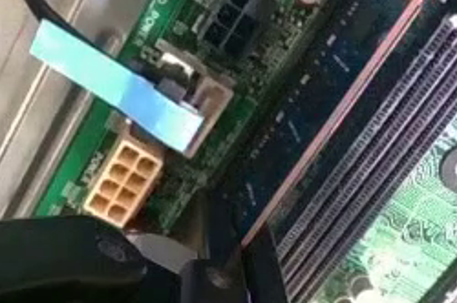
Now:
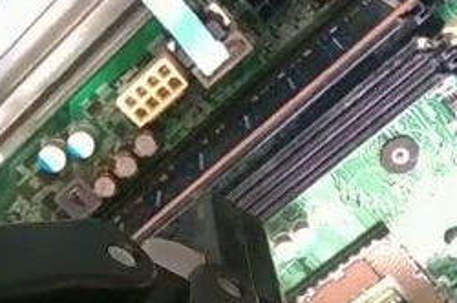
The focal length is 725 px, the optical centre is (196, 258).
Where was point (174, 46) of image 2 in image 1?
[131, 122]
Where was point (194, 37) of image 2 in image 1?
[149, 107]
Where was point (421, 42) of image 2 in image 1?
[455, 21]
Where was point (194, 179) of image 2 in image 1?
hidden
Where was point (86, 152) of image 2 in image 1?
hidden
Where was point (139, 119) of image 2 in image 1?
[118, 219]
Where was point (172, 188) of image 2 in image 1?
hidden
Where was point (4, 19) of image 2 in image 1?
out of view
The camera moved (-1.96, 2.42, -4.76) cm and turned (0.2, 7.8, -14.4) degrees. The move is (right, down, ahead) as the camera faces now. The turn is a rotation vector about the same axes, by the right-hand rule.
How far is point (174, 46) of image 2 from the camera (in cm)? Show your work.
Match in image 1: (131, 122)
Lens distortion: small
Without the rotation = (131, 122) rotated by (-0.2, -7.8, 14.4) degrees = (67, 98)
Shift in x = 67 − 174 = -107 px
Pixels from centre = 67 − 196 = -129 px
Depth = (focal length × move right − pixels from centre × move ahead) / shift = (725 × (-1.96) − (-129) × (-4.76)) / (-107) = (-1421 − 614.04) / (-107) = -2035.04 / (-107) = 19.0 cm
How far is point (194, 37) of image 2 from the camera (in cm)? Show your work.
Match in image 1: (149, 107)
Lens distortion: small
Without the rotation = (149, 107) rotated by (-0.2, -7.8, 14.4) degrees = (89, 88)
Shift in x = 89 − 194 = -105 px
Pixels from centre = 89 − 196 = -107 px
Depth = (focal length × move right − pixels from centre × move ahead) / shift = (725 × (-1.96) − (-107) × (-4.76)) / (-105) = (-1421 − 509.32) / (-105) = -1930.32 / (-105) = 18.4 cm
